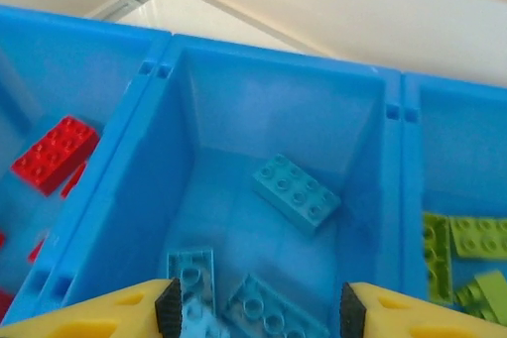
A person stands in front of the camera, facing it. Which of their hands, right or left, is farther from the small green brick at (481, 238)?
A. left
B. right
B
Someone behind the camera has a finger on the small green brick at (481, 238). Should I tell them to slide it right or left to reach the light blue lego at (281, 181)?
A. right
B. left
B
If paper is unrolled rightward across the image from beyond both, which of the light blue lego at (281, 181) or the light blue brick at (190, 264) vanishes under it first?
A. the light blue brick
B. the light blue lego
A
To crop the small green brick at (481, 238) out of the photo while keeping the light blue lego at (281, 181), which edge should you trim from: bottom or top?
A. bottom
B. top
A
